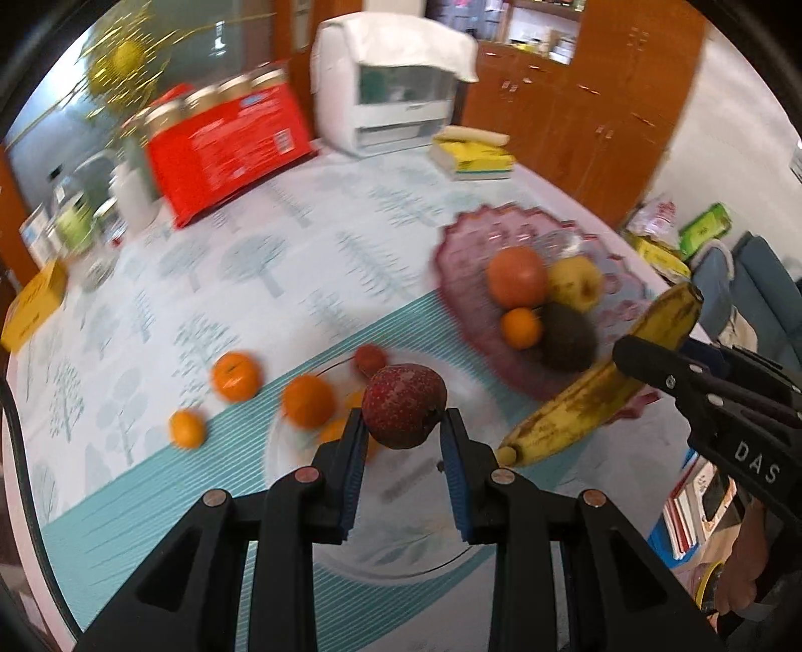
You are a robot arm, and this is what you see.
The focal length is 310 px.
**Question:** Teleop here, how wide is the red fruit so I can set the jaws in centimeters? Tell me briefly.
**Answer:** I'd put it at 2.9 centimeters.

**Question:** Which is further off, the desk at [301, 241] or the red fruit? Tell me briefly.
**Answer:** The more distant is the desk.

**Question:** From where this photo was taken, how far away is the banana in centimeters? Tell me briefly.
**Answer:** Around 13.3 centimeters.

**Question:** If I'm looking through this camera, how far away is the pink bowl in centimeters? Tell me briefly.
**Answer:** 30.8 centimeters.

